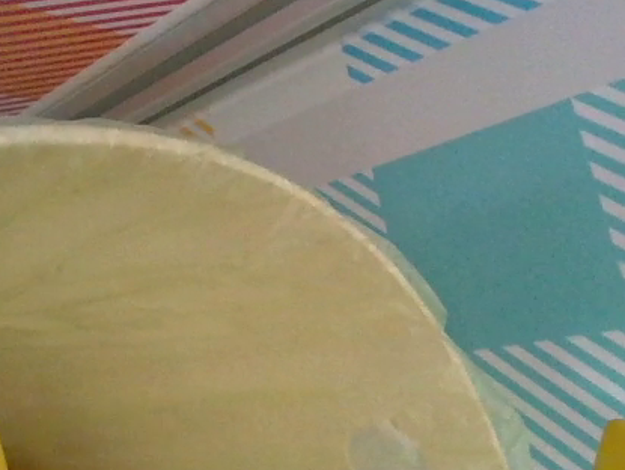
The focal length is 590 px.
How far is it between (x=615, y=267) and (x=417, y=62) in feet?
0.38

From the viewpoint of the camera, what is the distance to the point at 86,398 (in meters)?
0.22

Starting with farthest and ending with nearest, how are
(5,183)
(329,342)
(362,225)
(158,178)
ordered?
(362,225) > (329,342) > (158,178) > (5,183)

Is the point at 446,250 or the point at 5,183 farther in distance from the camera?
the point at 446,250

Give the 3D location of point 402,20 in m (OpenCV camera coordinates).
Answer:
(0.039, -0.094, 0.258)

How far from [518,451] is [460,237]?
3.44 inches

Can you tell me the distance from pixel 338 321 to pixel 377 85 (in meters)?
0.13

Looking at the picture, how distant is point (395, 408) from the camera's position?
0.19 meters

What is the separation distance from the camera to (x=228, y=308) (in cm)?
17.4

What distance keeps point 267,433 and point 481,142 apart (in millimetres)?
142

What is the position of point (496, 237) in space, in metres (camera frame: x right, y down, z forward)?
(0.074, 0.001, 0.241)

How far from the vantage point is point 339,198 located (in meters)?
0.28

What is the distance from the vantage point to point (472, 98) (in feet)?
0.80

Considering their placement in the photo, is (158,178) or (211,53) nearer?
(158,178)

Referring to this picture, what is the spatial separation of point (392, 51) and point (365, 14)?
0.80 inches

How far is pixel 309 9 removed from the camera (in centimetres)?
25.4

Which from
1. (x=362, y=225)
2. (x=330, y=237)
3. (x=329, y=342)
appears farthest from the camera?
(x=362, y=225)

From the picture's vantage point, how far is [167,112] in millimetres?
322

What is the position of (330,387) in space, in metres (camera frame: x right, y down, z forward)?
(0.006, 0.050, 0.194)

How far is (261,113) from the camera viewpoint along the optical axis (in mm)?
304

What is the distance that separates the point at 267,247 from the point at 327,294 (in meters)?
0.03

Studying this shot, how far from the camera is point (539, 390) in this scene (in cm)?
23.4

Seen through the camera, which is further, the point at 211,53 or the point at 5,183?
the point at 211,53
